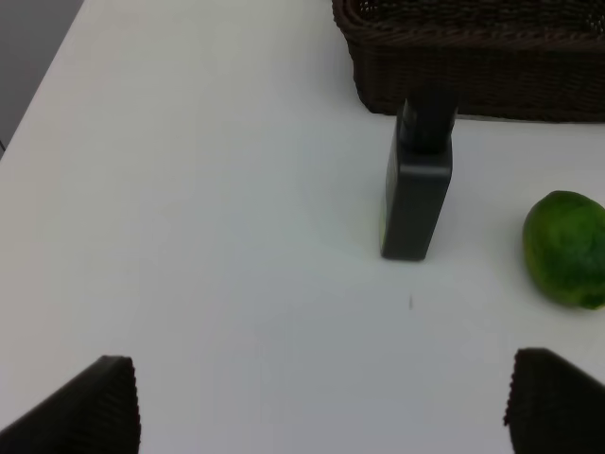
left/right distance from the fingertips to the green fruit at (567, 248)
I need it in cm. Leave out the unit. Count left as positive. -17.0
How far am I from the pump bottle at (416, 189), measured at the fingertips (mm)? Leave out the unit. 249
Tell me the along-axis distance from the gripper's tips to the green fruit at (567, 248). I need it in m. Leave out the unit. 0.243
